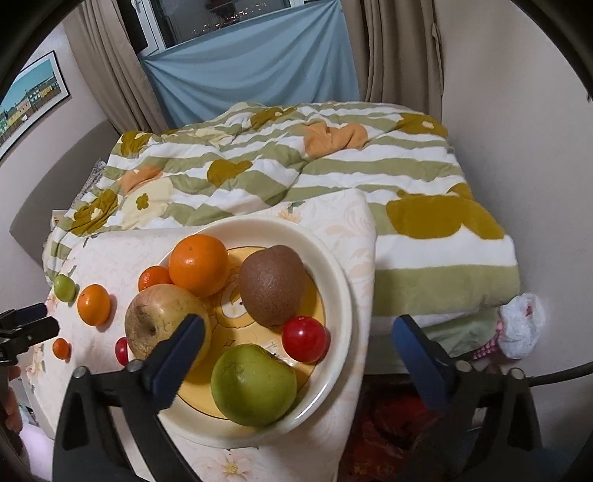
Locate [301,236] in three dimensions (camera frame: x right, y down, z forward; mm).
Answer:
(4, -14, 188)

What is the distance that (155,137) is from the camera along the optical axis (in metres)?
0.84

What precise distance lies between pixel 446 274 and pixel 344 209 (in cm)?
19.9

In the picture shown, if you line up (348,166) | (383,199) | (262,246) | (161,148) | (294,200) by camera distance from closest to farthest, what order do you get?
(262,246) → (383,199) → (294,200) → (348,166) → (161,148)

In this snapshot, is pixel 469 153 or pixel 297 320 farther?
pixel 469 153

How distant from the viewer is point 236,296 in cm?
19.9

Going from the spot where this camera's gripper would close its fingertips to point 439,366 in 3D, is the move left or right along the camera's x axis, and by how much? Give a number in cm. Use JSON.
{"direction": "right", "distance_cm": 4.9}

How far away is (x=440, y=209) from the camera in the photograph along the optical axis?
32.7 cm

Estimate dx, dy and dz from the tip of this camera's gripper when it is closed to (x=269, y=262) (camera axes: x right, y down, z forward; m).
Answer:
(-0.021, -0.030, 0.034)

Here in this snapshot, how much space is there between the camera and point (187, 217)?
23.31 inches

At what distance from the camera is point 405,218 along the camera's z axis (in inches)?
14.08

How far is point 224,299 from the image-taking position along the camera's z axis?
0.20 meters

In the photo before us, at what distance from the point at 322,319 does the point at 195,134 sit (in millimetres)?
1018

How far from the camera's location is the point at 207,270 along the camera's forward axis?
17.4cm

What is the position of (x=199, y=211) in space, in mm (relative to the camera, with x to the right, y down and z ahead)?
(-240, -105, 519)

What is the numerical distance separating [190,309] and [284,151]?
574 millimetres

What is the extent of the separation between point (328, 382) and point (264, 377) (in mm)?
38

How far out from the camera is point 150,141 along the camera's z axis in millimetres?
820

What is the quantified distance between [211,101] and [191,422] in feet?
5.37

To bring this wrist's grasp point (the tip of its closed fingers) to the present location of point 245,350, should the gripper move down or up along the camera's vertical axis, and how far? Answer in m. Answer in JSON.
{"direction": "down", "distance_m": 0.020}

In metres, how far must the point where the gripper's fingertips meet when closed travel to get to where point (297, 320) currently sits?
0.02

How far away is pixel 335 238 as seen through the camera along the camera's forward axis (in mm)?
214

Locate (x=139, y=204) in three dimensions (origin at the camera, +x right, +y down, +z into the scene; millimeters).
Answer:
(-584, -181, 684)

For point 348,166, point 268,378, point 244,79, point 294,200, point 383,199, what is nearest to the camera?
point 268,378

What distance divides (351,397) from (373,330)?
0.761 feet

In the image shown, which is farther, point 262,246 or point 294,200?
point 294,200
